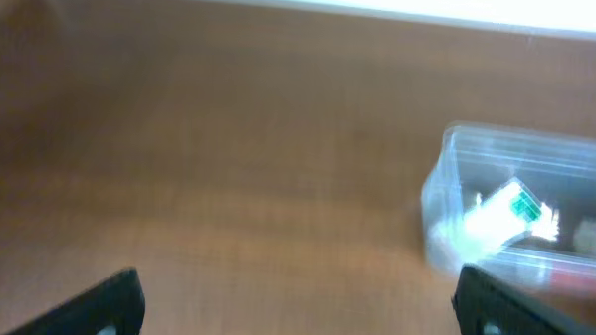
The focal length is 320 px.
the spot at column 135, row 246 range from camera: 34.3 centimeters.
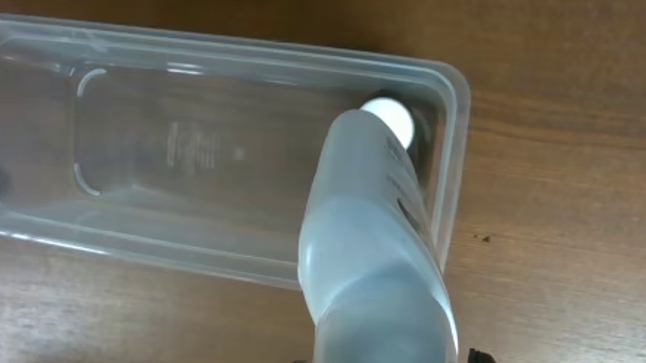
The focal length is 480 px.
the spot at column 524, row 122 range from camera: 33.1 centimeters.
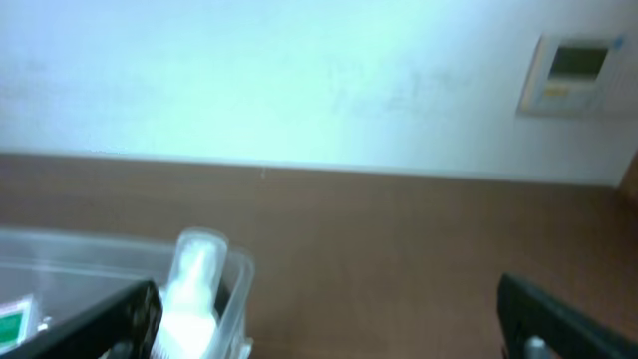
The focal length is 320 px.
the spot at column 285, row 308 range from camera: 33.0 centimeters.
